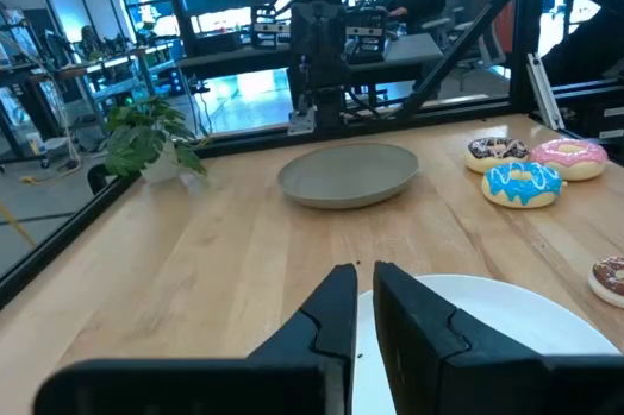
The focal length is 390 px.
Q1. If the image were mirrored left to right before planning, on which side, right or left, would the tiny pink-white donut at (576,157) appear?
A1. Left

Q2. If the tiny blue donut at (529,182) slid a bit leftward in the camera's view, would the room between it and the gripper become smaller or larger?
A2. Smaller

